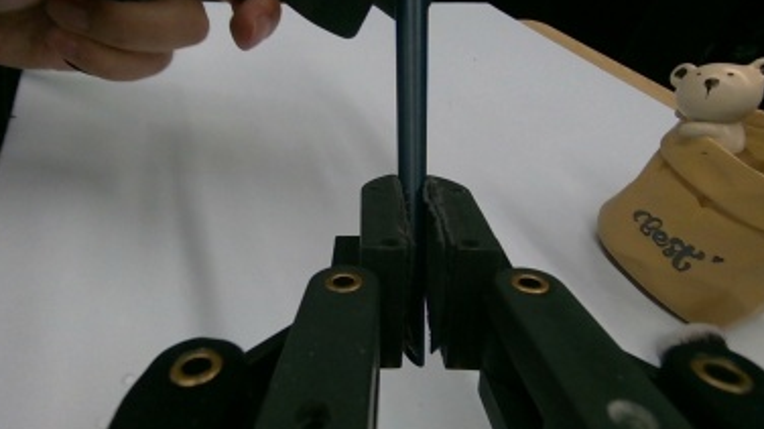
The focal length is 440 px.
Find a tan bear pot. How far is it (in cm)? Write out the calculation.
Pixel: (702, 224)
Edge pixels: (701, 139), (701, 320)
Apparent span = 320 − 139 = 181 px
Physical span ≈ 7.9 cm
Distance = focal length × physical span / apparent span = 440 × 7.9 / 181 = 19.2 cm
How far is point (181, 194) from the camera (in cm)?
22.6
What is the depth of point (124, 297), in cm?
17.5
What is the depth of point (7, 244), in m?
0.187
